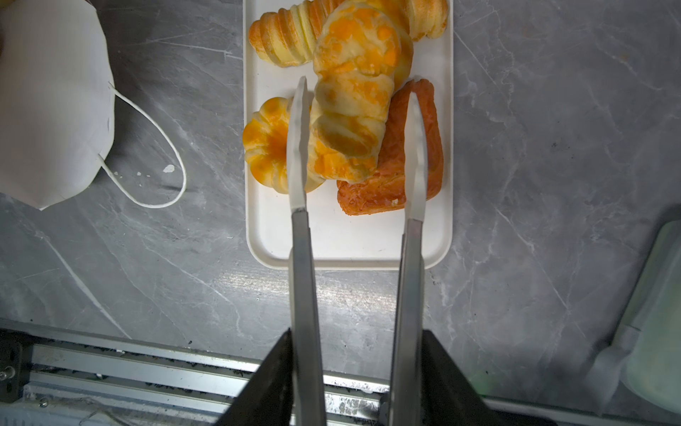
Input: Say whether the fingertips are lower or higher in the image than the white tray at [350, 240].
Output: Lower.
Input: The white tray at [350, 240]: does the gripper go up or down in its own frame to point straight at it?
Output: Down.
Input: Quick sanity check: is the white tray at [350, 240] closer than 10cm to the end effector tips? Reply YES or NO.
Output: NO.
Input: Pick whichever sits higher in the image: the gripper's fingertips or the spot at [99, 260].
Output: The spot at [99, 260].
